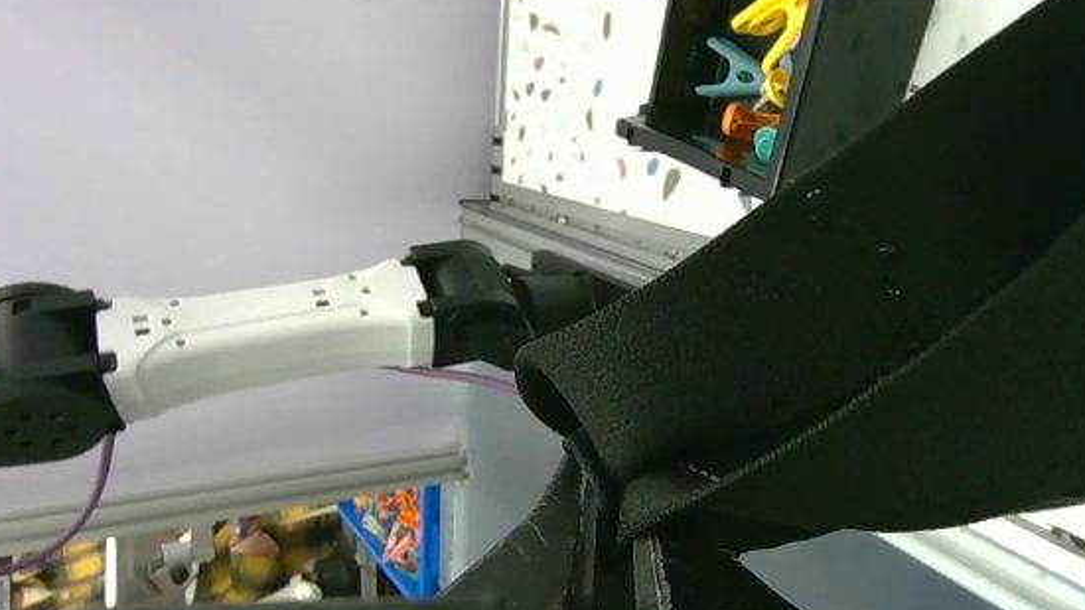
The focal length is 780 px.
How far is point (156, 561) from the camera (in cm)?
106.4
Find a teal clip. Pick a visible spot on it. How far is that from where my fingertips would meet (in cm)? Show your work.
Where the fingertips would meet: pixel (616, 471), depth ≈ 14.9 cm
Teal clip: pixel (746, 79), depth ≈ 44.6 cm
Forward = object depth - fingertip depth = 44.6 - 14.9 = 29.7 cm
Right of the fingertips ≈ 7.3 cm
Down from the fingertips ≈ -18.9 cm
Straight-line distance = √(forward² + right² + down²) = √(29.7² + 7.3² + (-18.9)²) = 36.0 cm
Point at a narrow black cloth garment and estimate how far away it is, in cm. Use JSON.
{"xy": [758, 395], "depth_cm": 12.5}
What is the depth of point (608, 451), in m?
0.12
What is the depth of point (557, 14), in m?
0.65
